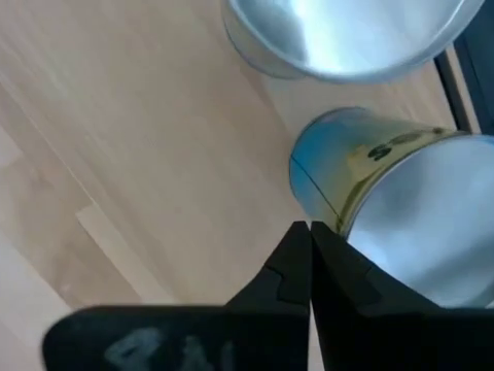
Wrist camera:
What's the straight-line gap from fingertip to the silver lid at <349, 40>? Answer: It's 2.4 in.
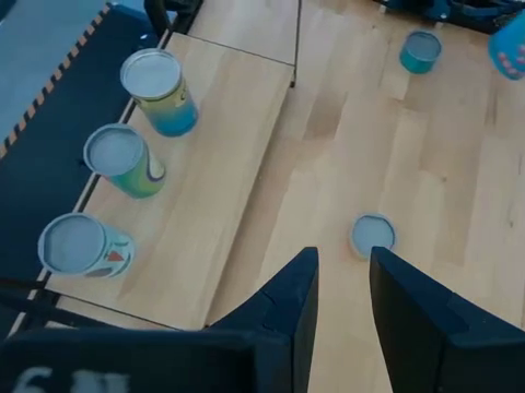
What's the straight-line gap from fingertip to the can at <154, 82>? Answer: It's 15.4 in.
